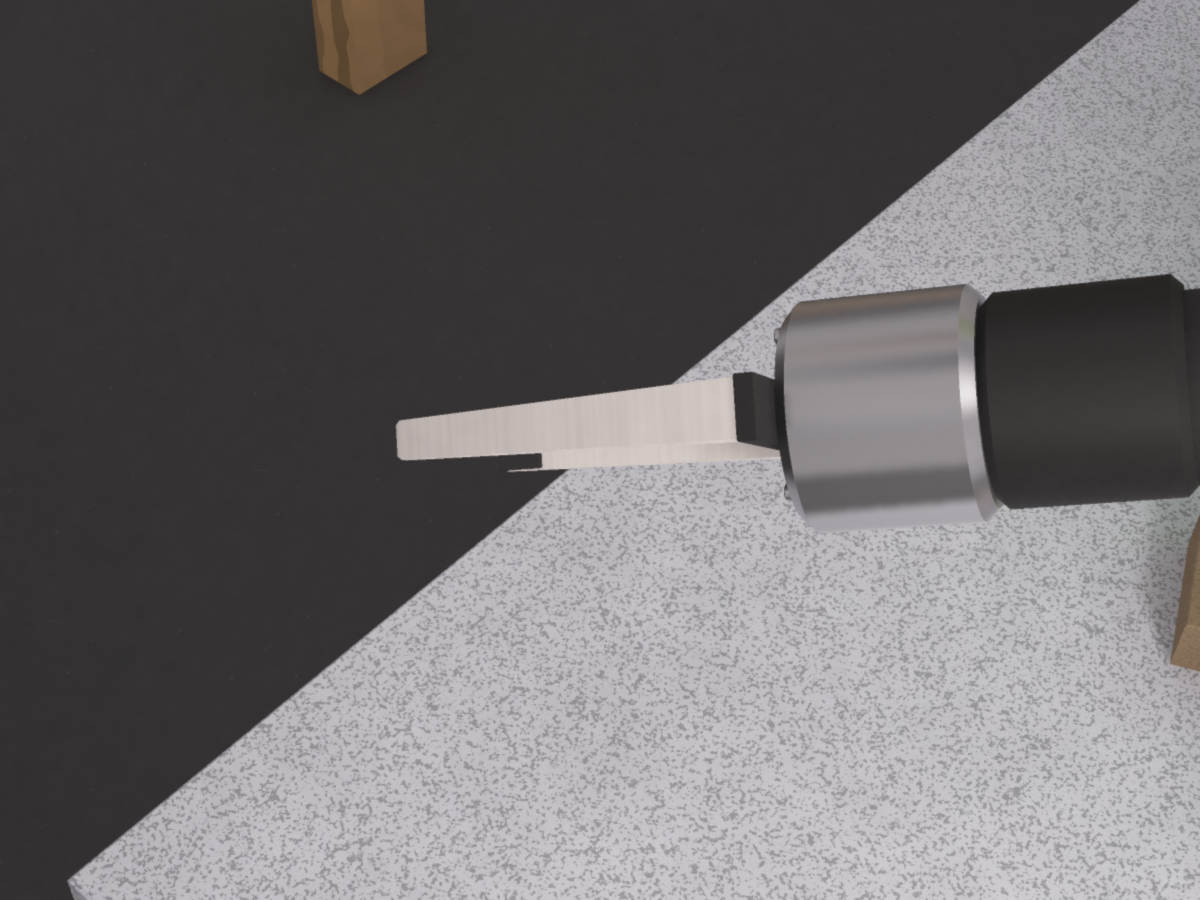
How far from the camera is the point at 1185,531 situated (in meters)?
1.002

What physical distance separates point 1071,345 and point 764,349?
1.929 ft

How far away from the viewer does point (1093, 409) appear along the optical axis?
49.5 centimetres

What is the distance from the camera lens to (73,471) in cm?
196.3

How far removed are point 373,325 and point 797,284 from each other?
1.057 metres

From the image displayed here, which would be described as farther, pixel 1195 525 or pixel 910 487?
pixel 1195 525

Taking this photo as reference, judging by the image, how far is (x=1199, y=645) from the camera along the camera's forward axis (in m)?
0.928

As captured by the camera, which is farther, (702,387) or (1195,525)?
(1195,525)

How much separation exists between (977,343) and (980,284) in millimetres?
629

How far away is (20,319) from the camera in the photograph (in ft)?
6.921

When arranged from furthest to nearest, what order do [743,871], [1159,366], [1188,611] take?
[1188,611] → [743,871] → [1159,366]

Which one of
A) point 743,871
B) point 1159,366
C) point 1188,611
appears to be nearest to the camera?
point 1159,366

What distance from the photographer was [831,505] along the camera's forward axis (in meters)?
0.526

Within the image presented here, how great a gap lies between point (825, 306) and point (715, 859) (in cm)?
40.2

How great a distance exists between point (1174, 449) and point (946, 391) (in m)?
0.059

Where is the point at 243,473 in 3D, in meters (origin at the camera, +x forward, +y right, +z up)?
(1.966, -0.362, -0.024)

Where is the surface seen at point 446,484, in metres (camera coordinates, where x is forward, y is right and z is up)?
(1.962, -0.156, -0.035)

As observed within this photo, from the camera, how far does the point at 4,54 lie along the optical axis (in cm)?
242.7

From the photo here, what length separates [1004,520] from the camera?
39.54 inches

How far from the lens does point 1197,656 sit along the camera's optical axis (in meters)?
0.934

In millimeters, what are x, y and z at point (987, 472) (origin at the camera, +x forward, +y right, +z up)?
(514, 103, -6)

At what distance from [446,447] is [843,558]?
479 mm

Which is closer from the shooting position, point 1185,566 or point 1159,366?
point 1159,366
